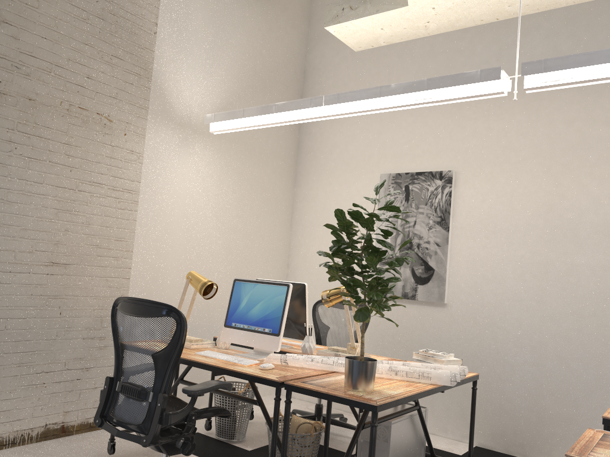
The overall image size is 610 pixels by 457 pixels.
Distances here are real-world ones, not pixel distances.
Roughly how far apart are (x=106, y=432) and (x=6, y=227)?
166 centimetres

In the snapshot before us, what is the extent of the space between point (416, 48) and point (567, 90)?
58.6 inches

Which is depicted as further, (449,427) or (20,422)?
(449,427)

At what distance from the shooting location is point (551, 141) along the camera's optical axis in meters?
4.28

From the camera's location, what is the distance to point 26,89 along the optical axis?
348 cm

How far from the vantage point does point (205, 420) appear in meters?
4.10

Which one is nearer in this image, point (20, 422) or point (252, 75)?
point (20, 422)

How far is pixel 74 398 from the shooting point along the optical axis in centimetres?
380

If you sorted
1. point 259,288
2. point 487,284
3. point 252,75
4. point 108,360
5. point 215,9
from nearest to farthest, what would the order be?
point 259,288 → point 108,360 → point 487,284 → point 215,9 → point 252,75

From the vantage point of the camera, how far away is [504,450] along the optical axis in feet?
13.9

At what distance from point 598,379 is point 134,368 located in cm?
330

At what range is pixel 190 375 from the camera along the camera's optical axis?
15.3ft

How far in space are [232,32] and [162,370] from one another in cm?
354

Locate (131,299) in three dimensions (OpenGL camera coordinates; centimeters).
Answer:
(-88, -32, -268)

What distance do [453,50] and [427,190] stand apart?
1.32 meters

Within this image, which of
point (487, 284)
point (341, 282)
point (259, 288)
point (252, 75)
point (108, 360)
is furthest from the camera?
point (252, 75)

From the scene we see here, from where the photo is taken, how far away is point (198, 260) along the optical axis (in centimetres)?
471

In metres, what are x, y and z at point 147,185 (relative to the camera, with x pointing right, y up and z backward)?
(-1.27, 0.41, -4.26)

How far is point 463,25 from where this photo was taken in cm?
365

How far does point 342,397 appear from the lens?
2.44 meters

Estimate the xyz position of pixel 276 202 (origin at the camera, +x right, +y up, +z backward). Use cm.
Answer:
(-30, 37, -557)

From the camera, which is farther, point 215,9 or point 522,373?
point 215,9

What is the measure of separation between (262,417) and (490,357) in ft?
6.67
